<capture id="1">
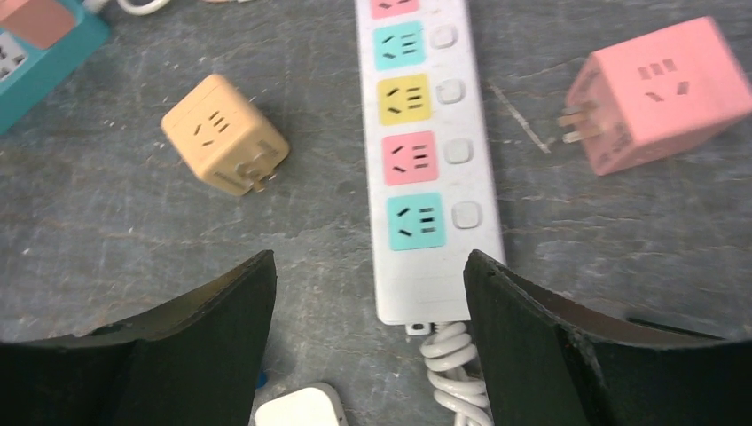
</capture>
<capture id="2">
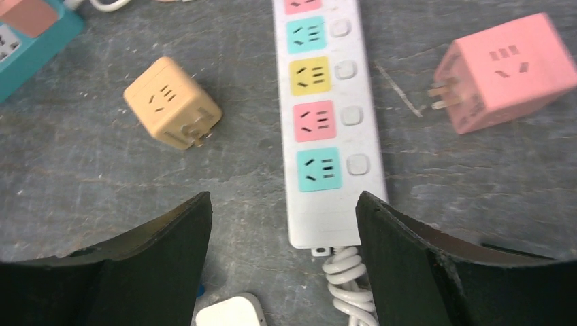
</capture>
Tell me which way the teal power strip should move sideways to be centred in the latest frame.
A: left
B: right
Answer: B
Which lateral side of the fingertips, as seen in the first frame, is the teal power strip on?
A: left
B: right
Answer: A
